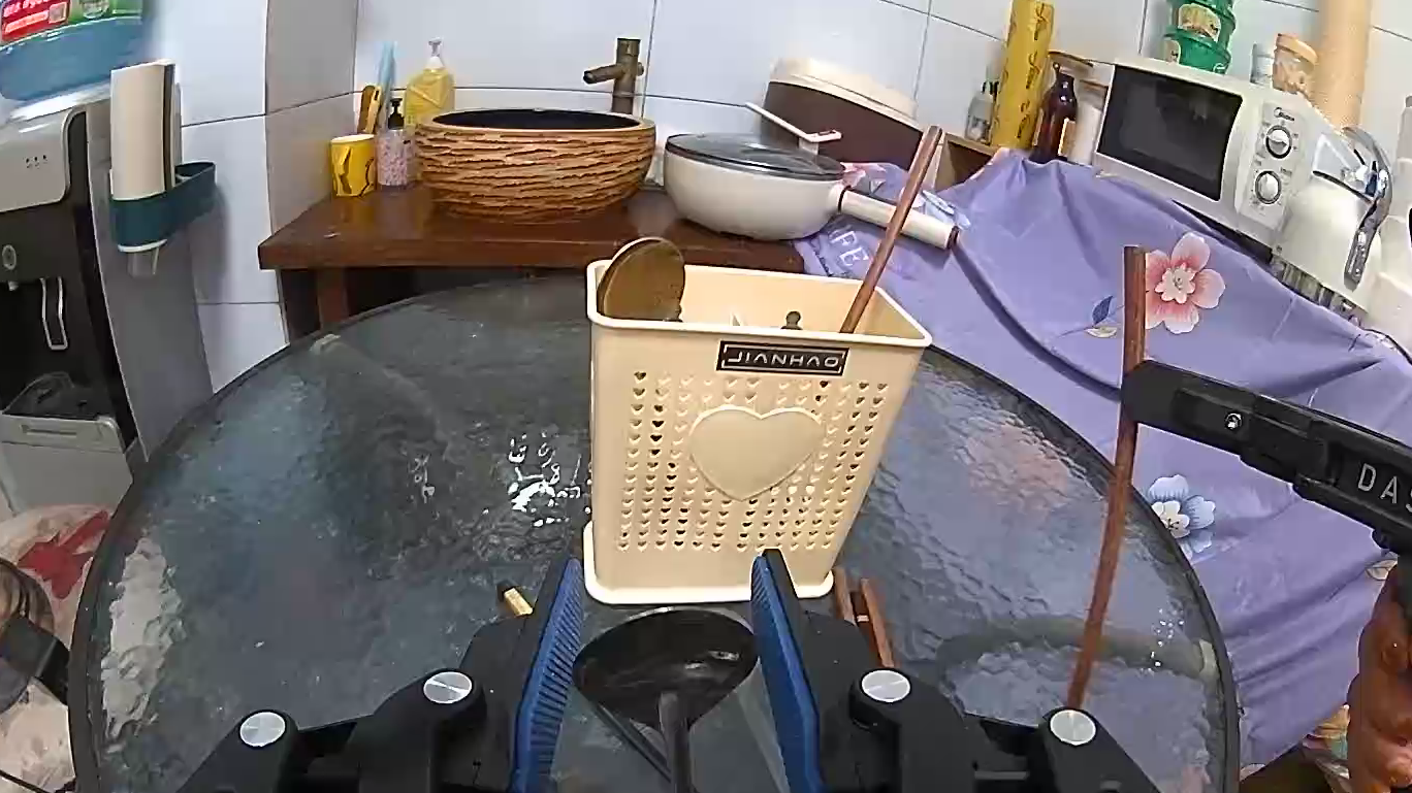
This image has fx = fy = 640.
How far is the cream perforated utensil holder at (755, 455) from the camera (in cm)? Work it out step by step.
True size: about 13.0 cm
Edges: (592, 432), (887, 436)
Size in the image = sqrt((887 - 592)^2 + (436 - 432)^2) = 295 px
Depth = focal length * true size / size in the image = 640 * 13.0 / 295 = 28.2 cm
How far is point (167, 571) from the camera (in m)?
0.27
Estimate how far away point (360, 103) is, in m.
1.01
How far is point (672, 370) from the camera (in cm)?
24.1
